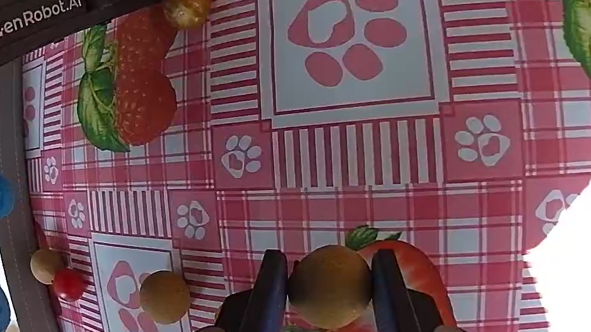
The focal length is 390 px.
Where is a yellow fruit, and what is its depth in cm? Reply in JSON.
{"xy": [331, 285], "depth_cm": 10.5}
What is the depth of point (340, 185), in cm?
15.2
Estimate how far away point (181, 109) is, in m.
0.177
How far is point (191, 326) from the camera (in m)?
0.179
